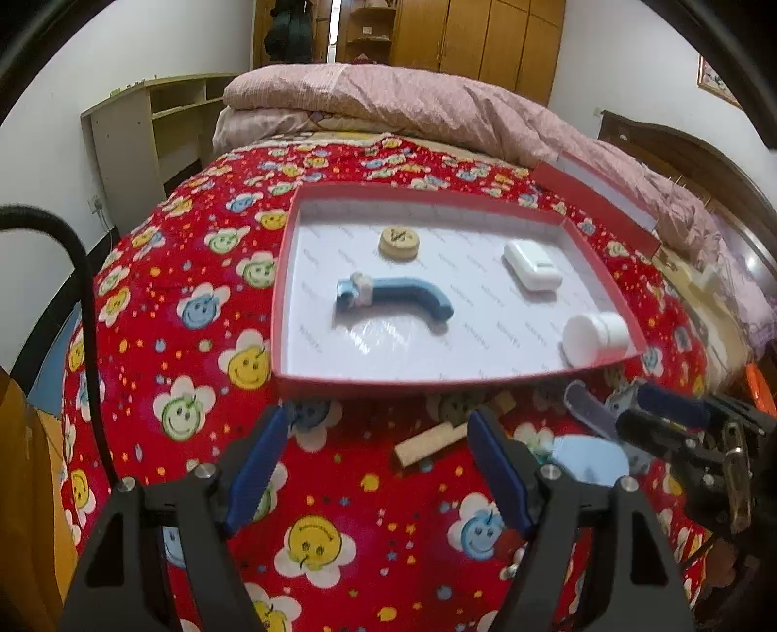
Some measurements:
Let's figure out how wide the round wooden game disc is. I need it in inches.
1.2in

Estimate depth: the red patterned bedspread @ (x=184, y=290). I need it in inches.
7.3in

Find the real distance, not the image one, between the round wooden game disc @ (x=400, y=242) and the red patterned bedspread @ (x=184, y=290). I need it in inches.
6.6in

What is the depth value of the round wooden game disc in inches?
8.6in

